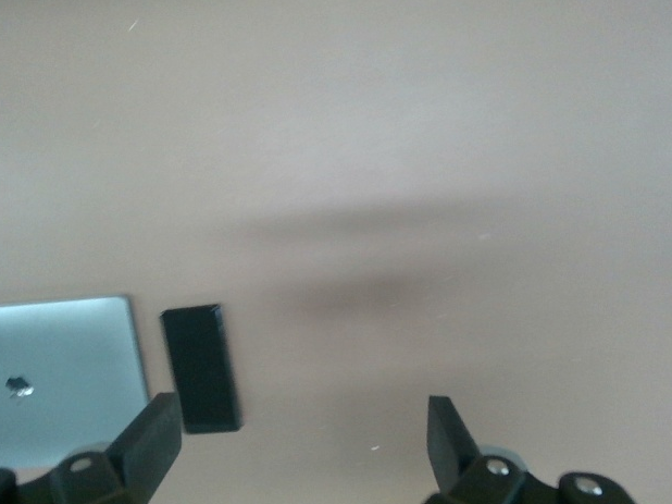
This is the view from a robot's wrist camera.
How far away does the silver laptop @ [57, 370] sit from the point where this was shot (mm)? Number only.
514

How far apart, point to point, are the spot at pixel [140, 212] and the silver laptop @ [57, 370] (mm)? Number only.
229

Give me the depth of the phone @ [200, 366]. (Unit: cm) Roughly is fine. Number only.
50

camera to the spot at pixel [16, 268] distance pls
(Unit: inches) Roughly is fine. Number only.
20

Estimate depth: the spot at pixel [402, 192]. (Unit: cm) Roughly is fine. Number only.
46

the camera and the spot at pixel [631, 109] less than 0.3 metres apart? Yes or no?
No

